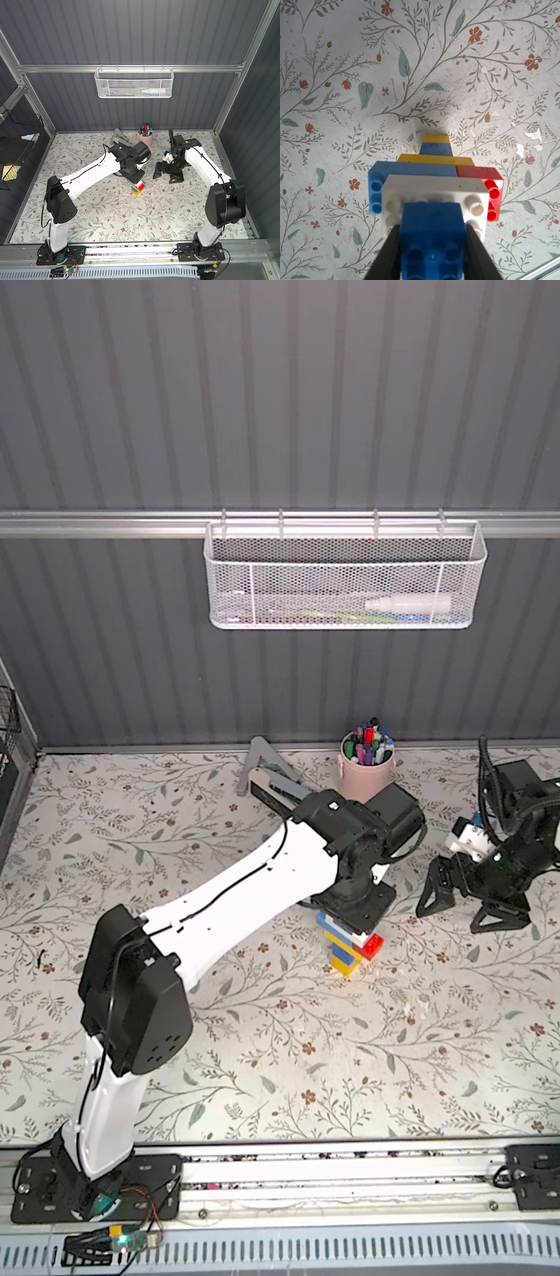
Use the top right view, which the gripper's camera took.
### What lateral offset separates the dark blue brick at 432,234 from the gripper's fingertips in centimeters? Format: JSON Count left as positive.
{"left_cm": -0.1}

